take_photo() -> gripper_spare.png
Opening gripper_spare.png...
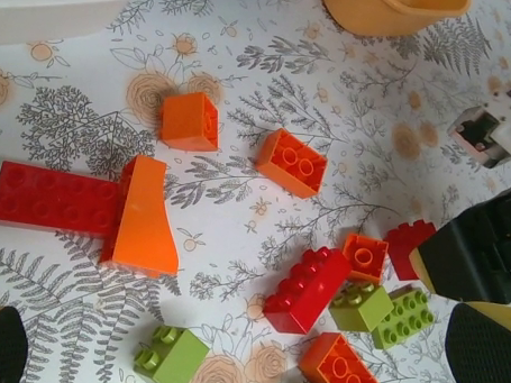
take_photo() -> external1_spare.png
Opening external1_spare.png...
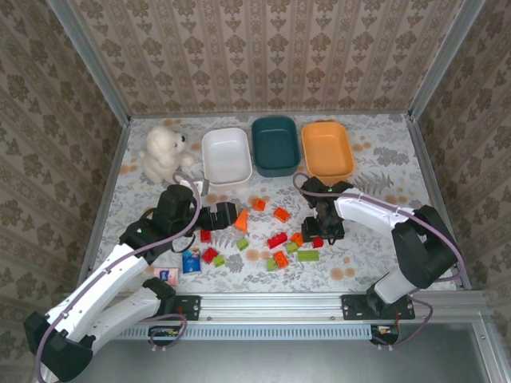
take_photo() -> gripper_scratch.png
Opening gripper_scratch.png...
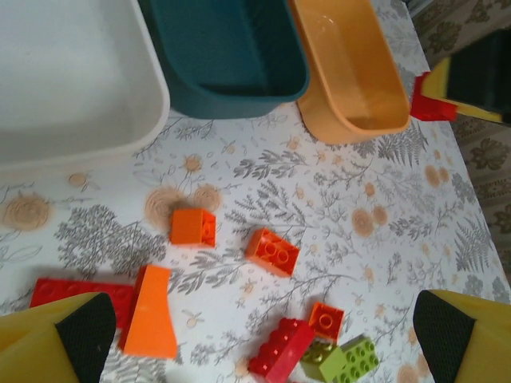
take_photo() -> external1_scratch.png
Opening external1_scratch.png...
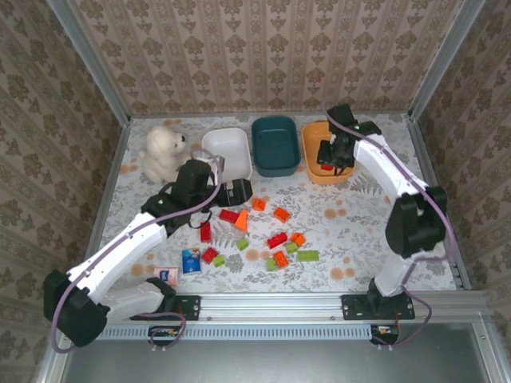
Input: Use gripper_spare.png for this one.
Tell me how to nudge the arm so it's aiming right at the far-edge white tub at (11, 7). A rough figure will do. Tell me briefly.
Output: Shift 0.11 m to the left and 0.05 m up.
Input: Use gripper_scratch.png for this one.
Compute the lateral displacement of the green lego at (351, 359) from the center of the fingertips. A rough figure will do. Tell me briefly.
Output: About 0.10 m to the right, I think.
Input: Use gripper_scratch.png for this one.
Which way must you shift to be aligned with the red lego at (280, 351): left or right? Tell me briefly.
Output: Right, as far as I can tell.
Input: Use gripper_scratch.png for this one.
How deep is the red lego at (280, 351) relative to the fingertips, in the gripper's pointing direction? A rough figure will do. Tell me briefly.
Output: Approximately 0.12 m.
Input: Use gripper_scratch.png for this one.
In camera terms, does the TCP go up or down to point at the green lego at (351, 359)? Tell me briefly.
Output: Camera frame says down.
